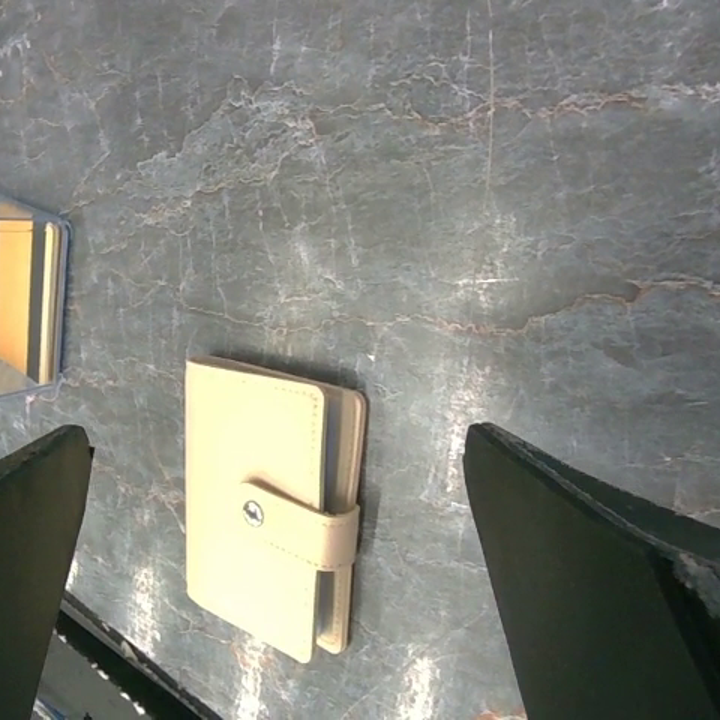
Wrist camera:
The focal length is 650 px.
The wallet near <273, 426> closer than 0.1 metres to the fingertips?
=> Yes.
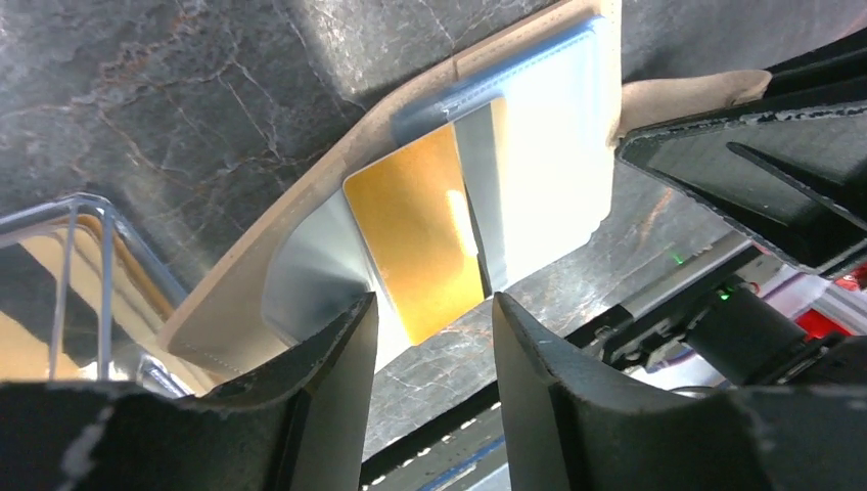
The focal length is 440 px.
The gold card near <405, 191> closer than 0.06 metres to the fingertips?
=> Yes.
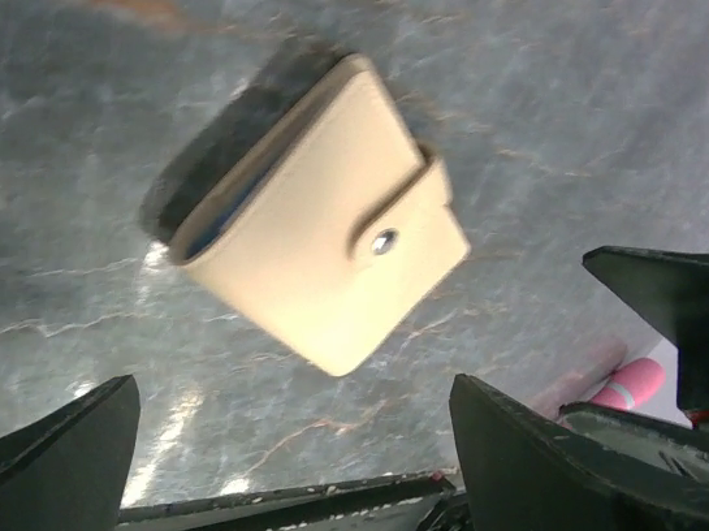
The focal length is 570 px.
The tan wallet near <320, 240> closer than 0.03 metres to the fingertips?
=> No.
